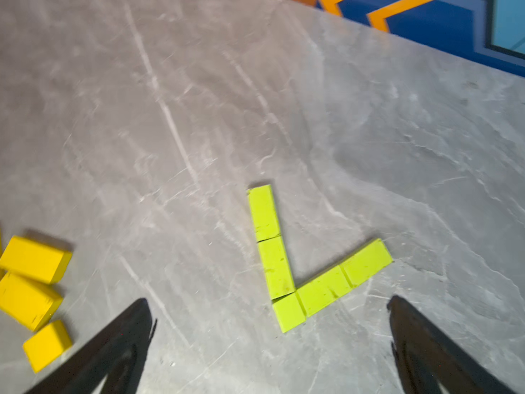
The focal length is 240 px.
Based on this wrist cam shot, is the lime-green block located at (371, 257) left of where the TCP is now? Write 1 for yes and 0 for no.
0

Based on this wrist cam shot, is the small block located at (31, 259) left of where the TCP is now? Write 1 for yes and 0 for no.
1

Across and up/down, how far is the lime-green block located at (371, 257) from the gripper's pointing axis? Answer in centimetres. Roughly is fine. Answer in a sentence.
In gripper coordinates, pointing the fingers straight at the lime-green block located at (371, 257) calls for a shift of 12 cm right and 13 cm down.

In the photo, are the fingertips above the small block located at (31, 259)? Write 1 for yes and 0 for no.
0.

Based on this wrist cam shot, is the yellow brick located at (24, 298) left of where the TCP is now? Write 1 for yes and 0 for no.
1

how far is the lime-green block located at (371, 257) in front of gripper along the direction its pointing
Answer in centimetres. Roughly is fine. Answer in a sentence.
Depth-wise, along the approach, the lime-green block located at (371, 257) lies in front of the fingers by 16 cm.

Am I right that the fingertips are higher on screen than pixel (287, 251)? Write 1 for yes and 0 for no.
0.

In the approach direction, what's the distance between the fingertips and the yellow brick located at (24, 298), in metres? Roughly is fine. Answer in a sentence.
The approach-axis offset between the TCP and the yellow brick located at (24, 298) is 0.11 m.

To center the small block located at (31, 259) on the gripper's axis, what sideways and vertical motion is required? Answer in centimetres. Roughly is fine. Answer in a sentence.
Aligning the claw with the small block located at (31, 259) in the tool frame takes 26 cm left and 11 cm down.

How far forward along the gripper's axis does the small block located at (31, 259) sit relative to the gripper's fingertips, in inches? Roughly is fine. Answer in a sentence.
Measured along the approach axis, the fingertips are short of the small block located at (31, 259) by 5 in.

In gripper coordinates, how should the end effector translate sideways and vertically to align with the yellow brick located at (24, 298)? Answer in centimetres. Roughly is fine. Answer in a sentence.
In the tool frame, pointing the fingers straight at the yellow brick located at (24, 298) calls for a shift of 26 cm left and 13 cm down.

